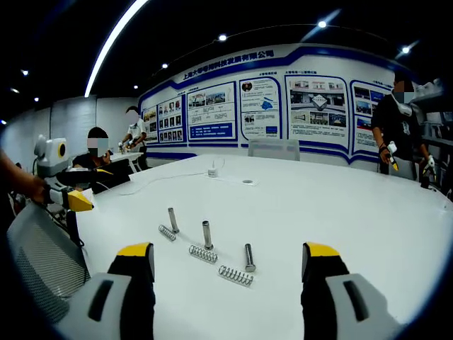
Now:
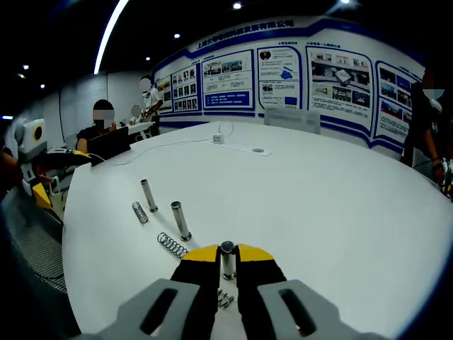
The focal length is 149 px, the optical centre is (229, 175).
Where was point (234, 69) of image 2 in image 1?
[218, 101]
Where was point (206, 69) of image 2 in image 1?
[191, 100]
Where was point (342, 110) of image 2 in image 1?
[320, 133]
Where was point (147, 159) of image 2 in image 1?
[152, 190]
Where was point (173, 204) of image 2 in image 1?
[203, 222]
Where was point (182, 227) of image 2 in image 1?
[208, 239]
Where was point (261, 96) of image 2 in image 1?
[243, 127]
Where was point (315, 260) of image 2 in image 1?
[301, 250]
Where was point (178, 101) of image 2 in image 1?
[164, 132]
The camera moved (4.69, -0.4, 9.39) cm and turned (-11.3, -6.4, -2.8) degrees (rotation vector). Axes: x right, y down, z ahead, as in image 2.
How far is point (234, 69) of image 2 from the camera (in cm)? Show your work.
In image 1: (218, 101)
Lens distortion: too large to triangulate
Estimated depth: about 204.9 cm
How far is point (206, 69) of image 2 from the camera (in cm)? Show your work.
In image 1: (191, 100)
Lens distortion: too large to triangulate
Estimated depth: about 235.8 cm
